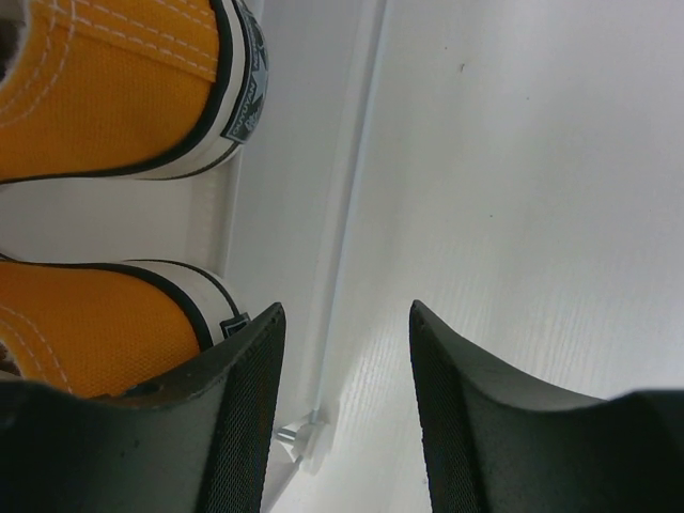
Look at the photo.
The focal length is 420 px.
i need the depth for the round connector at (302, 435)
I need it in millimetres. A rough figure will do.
301 mm
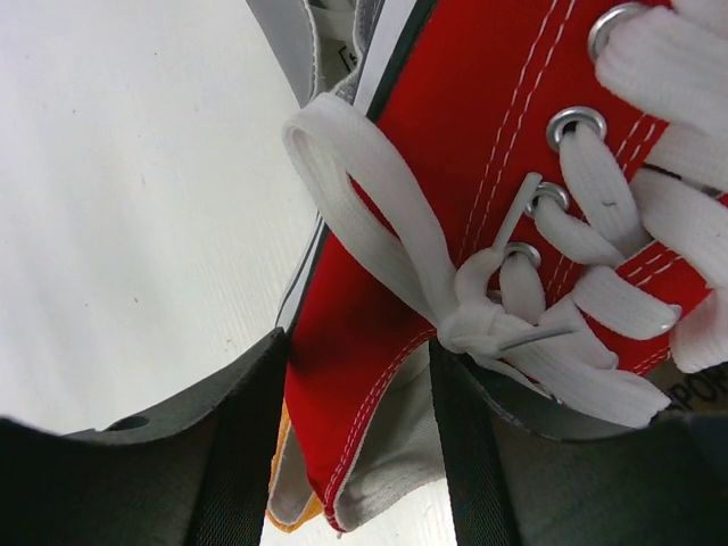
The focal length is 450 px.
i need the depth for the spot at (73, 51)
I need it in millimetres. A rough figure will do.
294 mm
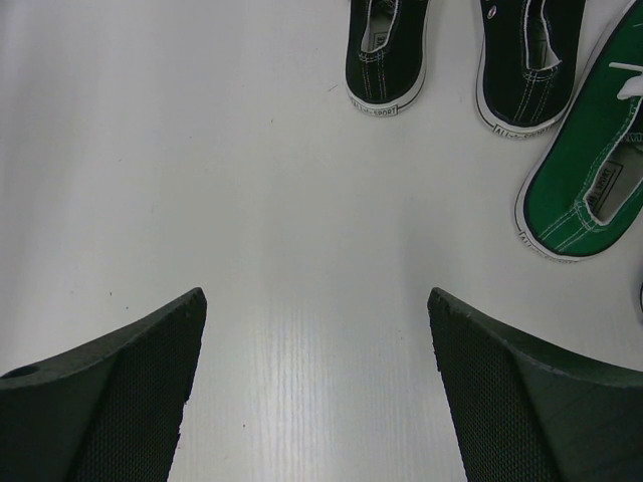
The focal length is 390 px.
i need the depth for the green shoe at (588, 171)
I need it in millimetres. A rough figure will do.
227 mm
